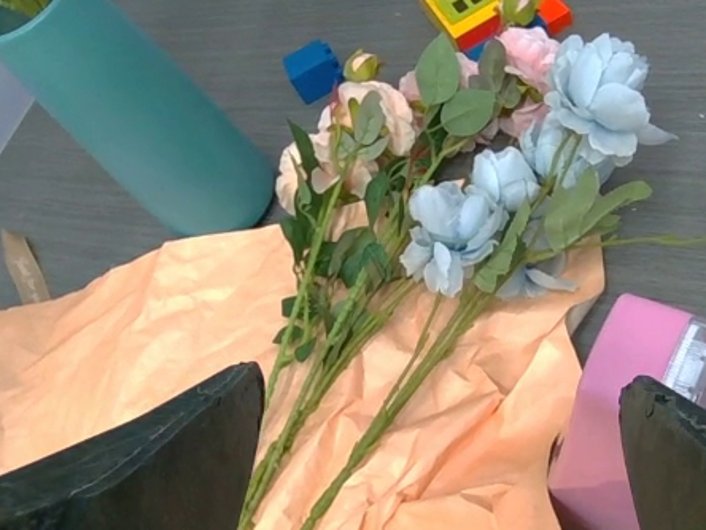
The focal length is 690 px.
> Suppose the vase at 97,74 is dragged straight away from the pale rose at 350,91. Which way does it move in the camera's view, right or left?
Left
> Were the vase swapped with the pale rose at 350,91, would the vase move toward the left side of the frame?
No
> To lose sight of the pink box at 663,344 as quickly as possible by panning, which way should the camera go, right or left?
Left
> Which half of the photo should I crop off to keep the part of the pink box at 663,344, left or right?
Left
